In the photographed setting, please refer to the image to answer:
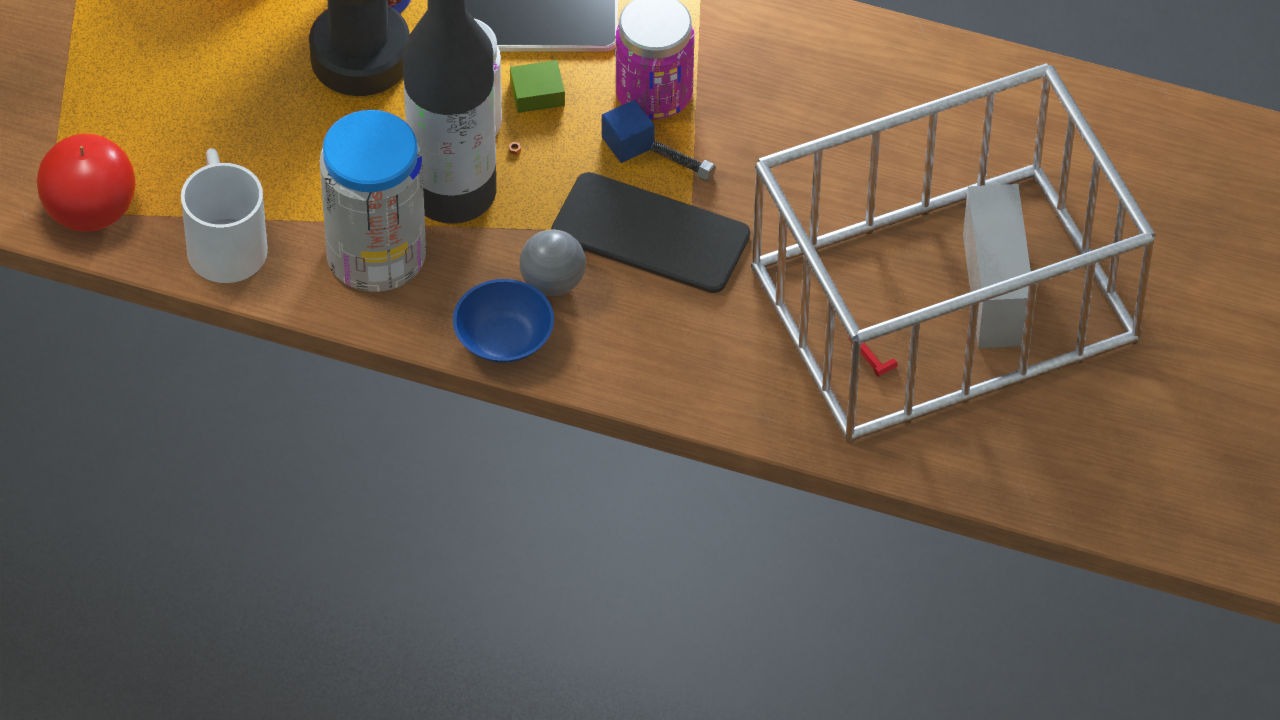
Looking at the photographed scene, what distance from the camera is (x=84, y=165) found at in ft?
13.872

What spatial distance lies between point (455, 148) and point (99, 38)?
0.396 m

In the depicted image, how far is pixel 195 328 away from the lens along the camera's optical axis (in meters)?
4.984

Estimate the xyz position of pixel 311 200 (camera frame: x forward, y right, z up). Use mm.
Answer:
(4305, -285, 138)

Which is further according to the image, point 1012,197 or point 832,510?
point 832,510

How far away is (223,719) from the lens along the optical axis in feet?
15.470

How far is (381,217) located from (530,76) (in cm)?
27.0

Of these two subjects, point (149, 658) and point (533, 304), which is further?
point (149, 658)

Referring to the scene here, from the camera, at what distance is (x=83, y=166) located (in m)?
4.228

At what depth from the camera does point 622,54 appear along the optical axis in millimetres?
4305

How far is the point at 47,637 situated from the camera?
476.8 cm

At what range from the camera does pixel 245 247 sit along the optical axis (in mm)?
4221

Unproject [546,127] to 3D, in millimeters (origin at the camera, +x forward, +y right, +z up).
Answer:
(4354, -82, 204)

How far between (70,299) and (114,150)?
77.5 centimetres

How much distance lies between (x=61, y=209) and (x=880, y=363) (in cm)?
70.9

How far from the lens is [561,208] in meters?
4.293

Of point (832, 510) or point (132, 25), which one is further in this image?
point (832, 510)
